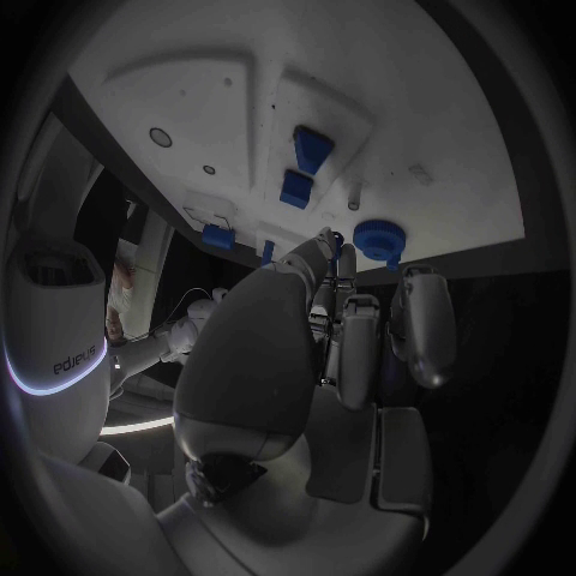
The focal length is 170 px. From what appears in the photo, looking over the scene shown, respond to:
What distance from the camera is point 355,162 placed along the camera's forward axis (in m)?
0.086

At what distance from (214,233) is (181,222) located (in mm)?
177

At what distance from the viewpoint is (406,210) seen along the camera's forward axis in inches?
4.08

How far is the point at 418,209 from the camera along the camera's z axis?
9.6 cm

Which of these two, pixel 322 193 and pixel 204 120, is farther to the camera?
pixel 322 193

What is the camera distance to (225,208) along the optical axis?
18.4cm

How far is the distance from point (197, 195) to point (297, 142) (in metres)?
0.159

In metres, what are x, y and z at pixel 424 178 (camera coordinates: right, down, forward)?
(0.083, -0.055, 0.071)

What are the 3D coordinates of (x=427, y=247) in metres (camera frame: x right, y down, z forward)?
(0.146, -0.035, 0.132)

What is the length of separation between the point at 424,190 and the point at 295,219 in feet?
0.440

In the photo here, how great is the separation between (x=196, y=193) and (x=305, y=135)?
16.7 centimetres

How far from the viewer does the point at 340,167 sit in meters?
0.088

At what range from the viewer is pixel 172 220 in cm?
33.4

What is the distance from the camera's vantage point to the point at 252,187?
14.7cm

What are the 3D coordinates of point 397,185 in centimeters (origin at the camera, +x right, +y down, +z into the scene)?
(7.3, -5.6, 8.6)

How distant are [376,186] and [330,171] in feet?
0.115

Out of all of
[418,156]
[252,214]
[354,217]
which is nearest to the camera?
[418,156]

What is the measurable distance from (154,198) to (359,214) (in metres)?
0.337

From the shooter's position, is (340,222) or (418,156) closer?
(418,156)

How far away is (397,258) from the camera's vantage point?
16.2 cm

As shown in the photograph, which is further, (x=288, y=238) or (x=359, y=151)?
(x=288, y=238)

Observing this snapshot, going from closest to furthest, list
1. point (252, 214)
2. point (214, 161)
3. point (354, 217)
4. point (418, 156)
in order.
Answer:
1. point (418, 156)
2. point (214, 161)
3. point (354, 217)
4. point (252, 214)

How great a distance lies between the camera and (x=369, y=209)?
12.5 centimetres
